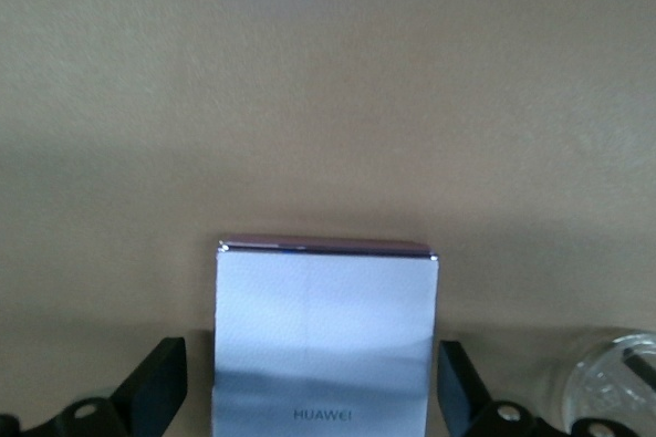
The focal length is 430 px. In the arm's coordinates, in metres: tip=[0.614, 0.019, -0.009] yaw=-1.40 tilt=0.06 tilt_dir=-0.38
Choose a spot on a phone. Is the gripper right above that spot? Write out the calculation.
Phone: pixel (325, 339)
Where the gripper would land: (316, 351)
Gap right in the picture ≈ 0.004 m
Gap up in the picture ≈ 0.011 m
Picture right, in the arm's axes = (cos(yaw), sin(yaw)) = (cos(-1.40), sin(-1.40)) = (0.170, -0.985)
Picture up, in the arm's axes = (-sin(yaw), cos(yaw)) = (0.985, 0.170)
Move = gap right × picture right + gap up × picture up = 0.004 × (0.170, -0.985) + 0.011 × (0.985, 0.170) = (0.012, -0.002) m
Target = tip + move = (0.614, 0.019) + (0.012, -0.002) = (0.626, 0.017) m
Distance to move = √(0.012² + (-0.002)²) = 0.012 m
Lined up (within 0.02 m)? 0.012 < 0.02, so yes
